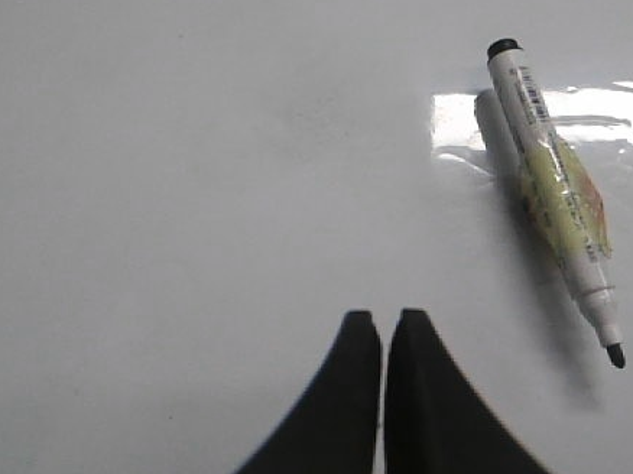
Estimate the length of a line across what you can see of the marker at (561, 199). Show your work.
Physical size ≈ 10.6 cm
Edge pixels: (488, 58), (616, 306)
Apparent size = √((616 - 488)² + (306 - 58)²) = 279 px
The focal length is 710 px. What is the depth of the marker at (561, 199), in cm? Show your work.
Depth = focal length · physical size / apparent size = 710 · 10.6 / 279 = 27.0 cm
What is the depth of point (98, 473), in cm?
24.2
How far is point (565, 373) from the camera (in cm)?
25.7
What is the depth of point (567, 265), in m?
0.253
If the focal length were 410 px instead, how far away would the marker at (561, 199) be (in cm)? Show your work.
Depth = focal length · physical size / apparent size = 410 · 10.6 / 279 = 15.6 cm
